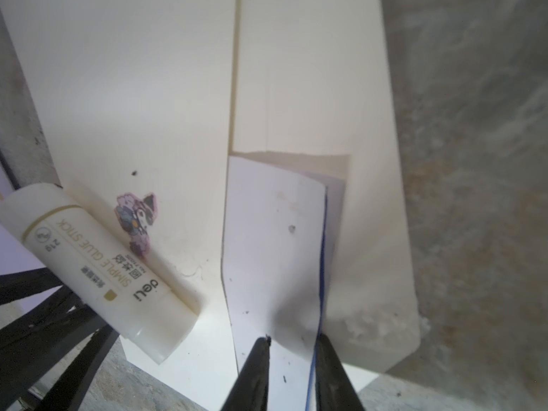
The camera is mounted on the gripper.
(1) Which way, left or right in the camera's view, would the letter move if kicked on the side turned away from the cream envelope?
Solution: left
(2) Which way should the gripper move sideways to bump into the cream envelope, right or left, from the camera's view?
Solution: left
